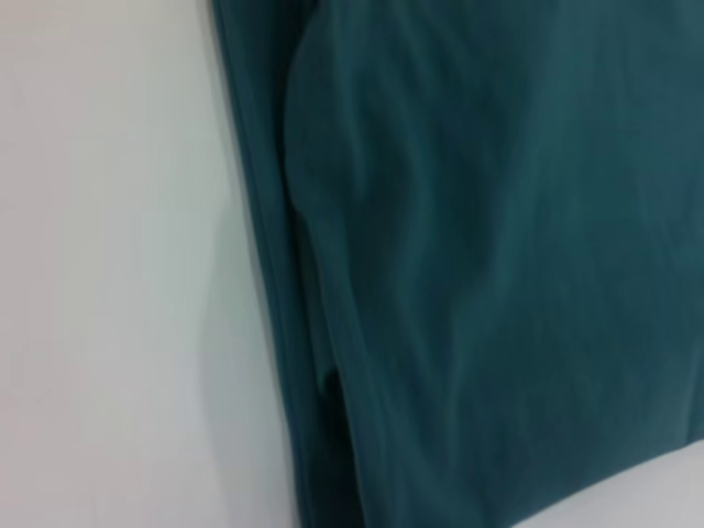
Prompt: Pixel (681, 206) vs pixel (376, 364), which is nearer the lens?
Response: pixel (376, 364)

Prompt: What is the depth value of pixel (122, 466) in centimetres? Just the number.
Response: 16.1

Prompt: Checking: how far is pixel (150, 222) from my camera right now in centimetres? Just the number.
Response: 17.3

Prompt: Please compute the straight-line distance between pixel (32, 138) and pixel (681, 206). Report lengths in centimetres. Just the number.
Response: 25.2

